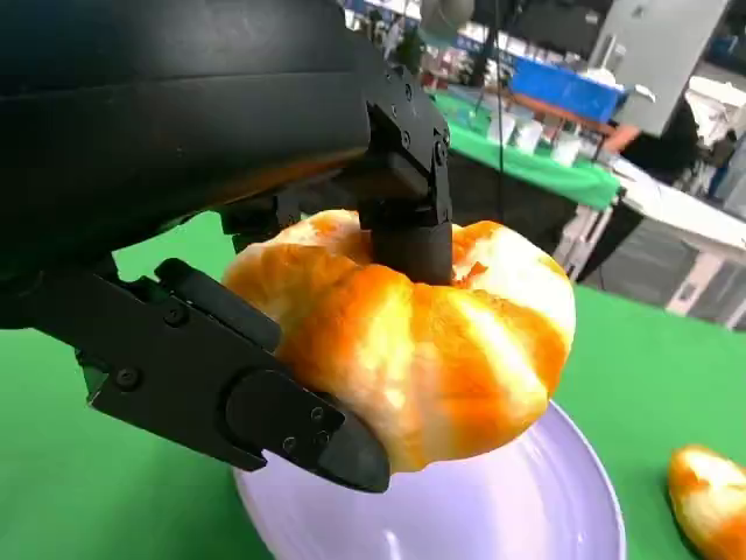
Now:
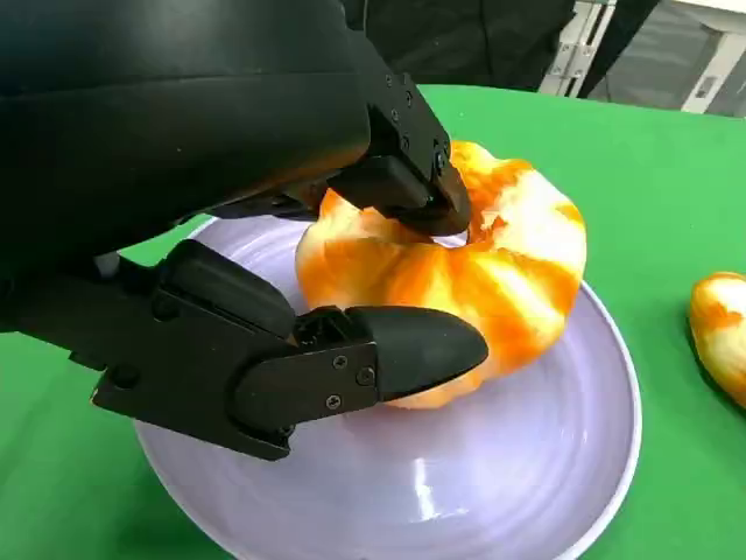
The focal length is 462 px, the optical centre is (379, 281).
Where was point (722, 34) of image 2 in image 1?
[699, 252]
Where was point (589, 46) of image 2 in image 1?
[587, 242]
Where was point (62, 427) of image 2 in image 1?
[153, 468]
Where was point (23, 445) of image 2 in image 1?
[123, 476]
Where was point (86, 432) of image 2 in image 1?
[172, 476]
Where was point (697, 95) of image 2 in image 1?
[679, 298]
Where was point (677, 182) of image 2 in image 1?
[660, 368]
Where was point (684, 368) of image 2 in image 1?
[664, 525]
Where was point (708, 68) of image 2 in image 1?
[688, 277]
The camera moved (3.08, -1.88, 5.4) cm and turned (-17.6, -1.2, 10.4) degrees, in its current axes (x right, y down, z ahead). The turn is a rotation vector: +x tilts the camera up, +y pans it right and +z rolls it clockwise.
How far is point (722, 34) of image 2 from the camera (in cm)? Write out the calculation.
Match in image 1: (699, 252)
Lens distortion: small
Without the rotation = (699, 252) rotated by (17.6, 1.2, -10.4) degrees = (719, 34)
Shift in x = 719 − 722 = -3 px, too small to triangulate
Estimated depth ≈ 95.5 cm
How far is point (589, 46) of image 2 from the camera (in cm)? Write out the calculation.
Match in image 1: (587, 242)
Lens distortion: small
Without the rotation = (587, 242) rotated by (17.6, 1.2, -10.4) degrees = (593, 46)
Shift in x = 593 − 589 = 4 px, too small to triangulate
Estimated depth ≈ 87.2 cm
